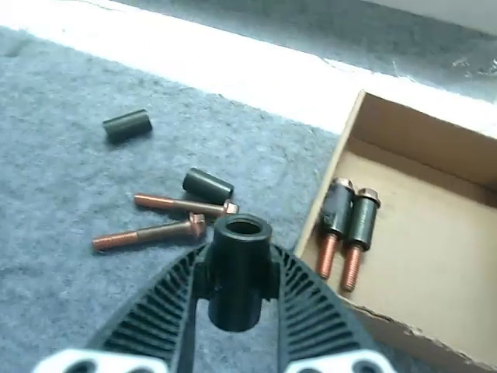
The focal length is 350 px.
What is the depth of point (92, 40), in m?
0.34
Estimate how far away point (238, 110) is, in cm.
30.6
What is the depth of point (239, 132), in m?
0.29
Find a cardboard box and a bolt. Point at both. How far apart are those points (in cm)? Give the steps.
Cardboard box: pixel (423, 297), depth ~ 23.3 cm
Bolt: pixel (194, 227), depth ~ 23.1 cm
Gap in the image plane ~ 15.9 cm
Depth gap = 23.3 - 23.1 = 0.2 cm
Straight-line distance = sqrt(gap in the image plane**2 + depth gap**2) = sqrt(15.9**2 + 0.2**2) = 15.9 cm
